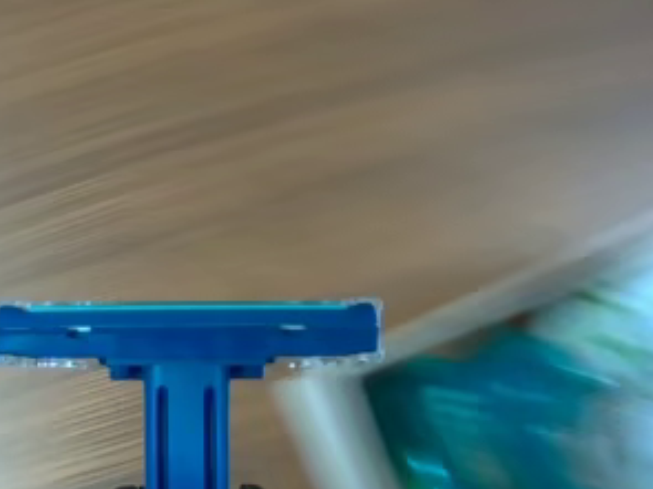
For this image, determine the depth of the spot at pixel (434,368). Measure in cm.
Approx. 35.6 centimetres.
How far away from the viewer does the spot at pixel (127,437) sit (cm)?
Approx. 32.5 centimetres.
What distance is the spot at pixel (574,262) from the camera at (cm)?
Approx. 38.9 centimetres.
